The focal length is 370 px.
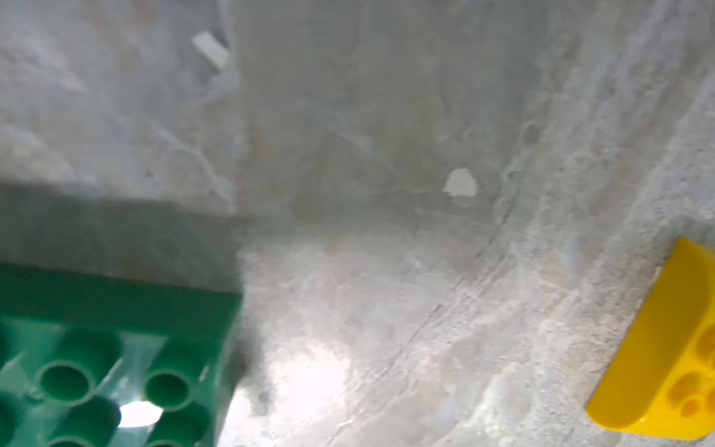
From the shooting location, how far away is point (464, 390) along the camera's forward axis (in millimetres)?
117

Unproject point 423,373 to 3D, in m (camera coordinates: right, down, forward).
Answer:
(0.021, 0.044, 0.113)

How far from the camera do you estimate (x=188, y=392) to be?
87 millimetres

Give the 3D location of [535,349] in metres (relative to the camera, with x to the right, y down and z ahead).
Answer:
(0.059, 0.039, 0.114)

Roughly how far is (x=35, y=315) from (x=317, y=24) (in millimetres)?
82

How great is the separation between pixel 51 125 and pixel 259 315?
0.057 metres

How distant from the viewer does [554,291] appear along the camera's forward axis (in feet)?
0.358

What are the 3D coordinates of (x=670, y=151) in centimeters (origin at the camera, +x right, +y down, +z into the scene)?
(9.1, -2.0, 9.9)

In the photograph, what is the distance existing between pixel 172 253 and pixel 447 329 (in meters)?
0.076

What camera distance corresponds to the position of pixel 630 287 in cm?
11.1

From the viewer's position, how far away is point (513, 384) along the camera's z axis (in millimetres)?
118

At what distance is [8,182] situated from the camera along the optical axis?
0.093 metres

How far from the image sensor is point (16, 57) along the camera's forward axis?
0.284 ft

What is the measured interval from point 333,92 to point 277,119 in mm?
14

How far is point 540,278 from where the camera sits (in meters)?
0.107

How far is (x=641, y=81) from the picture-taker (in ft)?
0.306

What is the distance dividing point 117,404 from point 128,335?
0.020m

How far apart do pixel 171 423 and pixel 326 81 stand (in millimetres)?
82
